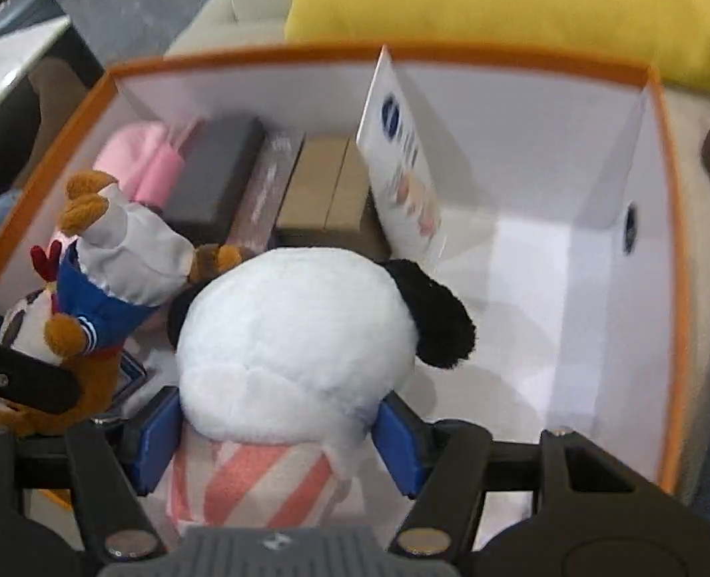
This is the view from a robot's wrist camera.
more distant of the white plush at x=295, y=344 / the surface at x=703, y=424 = The surface at x=703, y=424
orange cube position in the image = Not in frame
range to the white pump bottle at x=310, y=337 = White pump bottle not visible
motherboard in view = No
